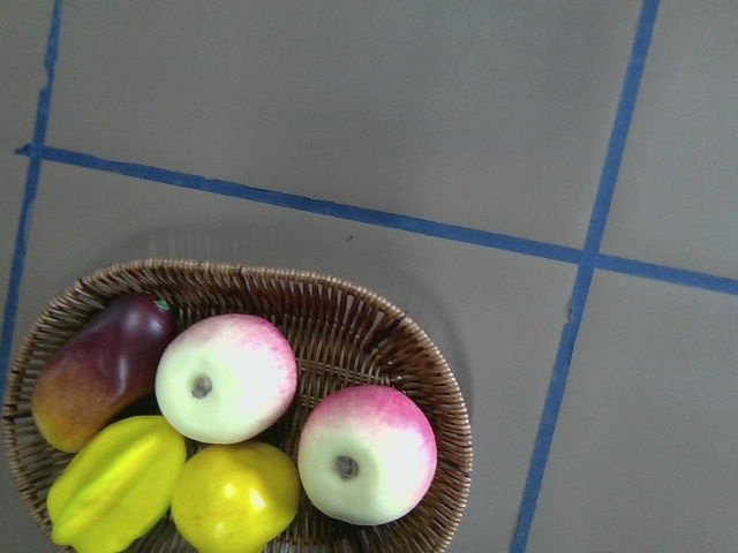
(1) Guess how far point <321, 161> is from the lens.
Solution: Somewhere near 34.0 cm.
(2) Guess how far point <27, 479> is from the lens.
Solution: Somewhere near 31.8 cm.
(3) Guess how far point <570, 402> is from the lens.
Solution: Somewhere near 33.3 cm.
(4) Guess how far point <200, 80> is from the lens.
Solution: Somewhere near 34.6 cm.
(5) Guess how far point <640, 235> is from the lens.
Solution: Somewhere near 32.3 cm.
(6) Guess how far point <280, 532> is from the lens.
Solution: Somewhere near 32.6 cm.
